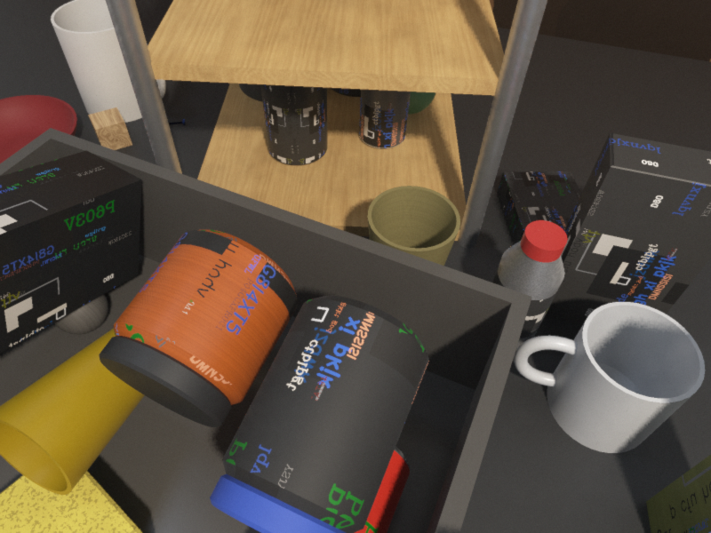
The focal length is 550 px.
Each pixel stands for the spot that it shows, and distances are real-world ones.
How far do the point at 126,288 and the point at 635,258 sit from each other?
16.72 inches

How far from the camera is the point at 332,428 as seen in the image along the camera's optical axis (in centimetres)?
25.6

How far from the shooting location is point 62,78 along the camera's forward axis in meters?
0.713

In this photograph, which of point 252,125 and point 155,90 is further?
point 252,125

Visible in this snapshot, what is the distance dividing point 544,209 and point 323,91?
246 mm

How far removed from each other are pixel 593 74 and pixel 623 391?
56.0cm

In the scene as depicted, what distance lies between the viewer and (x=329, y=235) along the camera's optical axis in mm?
380

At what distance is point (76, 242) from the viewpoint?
38.6cm

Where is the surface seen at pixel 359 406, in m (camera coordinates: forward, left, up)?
(0.264, -0.002, -0.067)

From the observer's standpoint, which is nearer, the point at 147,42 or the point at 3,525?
the point at 3,525

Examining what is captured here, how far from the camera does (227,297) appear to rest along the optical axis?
31.0 cm

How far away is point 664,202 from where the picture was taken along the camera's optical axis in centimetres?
36.9

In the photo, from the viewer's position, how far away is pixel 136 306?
12.18 inches

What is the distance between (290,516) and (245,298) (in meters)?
0.123

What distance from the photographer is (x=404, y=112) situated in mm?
586

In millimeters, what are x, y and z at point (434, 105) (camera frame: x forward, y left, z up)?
(675, -97, 199)

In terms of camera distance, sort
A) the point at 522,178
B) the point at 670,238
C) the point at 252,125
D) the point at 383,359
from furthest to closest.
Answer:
1. the point at 252,125
2. the point at 522,178
3. the point at 670,238
4. the point at 383,359
